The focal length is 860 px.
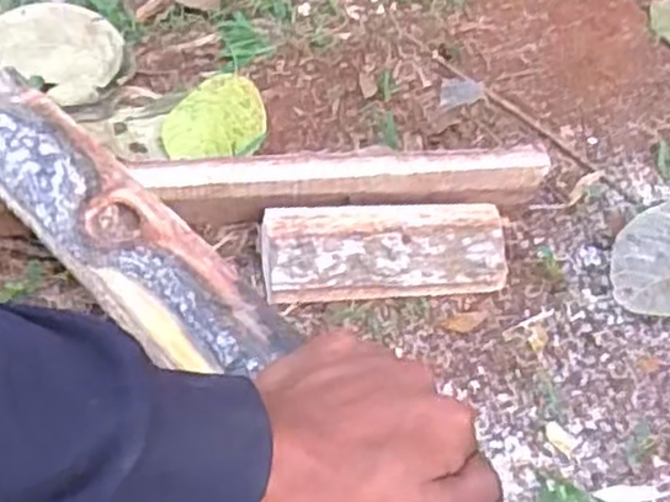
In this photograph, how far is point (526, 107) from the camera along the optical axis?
0.76 m

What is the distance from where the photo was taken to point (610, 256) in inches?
25.35

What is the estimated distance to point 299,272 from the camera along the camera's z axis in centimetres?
58.5

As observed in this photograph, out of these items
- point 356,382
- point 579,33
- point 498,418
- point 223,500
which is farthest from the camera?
point 579,33

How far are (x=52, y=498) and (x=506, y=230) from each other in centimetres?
43.4

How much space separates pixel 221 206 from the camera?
60.9 centimetres

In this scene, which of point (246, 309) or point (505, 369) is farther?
point (505, 369)

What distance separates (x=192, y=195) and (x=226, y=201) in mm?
24

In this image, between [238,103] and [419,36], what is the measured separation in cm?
19.7

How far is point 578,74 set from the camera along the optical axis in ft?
2.62

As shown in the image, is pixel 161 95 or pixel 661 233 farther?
pixel 161 95

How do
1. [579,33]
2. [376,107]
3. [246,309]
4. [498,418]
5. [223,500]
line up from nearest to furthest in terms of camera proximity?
[223,500]
[246,309]
[498,418]
[376,107]
[579,33]

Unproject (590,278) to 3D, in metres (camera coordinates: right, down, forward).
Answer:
(0.186, 0.020, 0.640)

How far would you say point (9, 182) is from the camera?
50.7cm

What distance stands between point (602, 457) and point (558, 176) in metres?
0.24

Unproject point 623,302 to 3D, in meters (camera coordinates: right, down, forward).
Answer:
(0.202, 0.036, 0.615)

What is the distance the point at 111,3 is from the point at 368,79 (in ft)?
0.89

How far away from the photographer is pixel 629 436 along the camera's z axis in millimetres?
562

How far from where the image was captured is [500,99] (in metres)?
0.76

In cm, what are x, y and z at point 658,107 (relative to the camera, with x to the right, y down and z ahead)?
(27.9, -12.4, 76.2)

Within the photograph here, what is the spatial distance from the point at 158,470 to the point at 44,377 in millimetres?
53

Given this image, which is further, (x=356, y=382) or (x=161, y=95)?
(x=161, y=95)

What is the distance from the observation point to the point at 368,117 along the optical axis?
0.75 meters
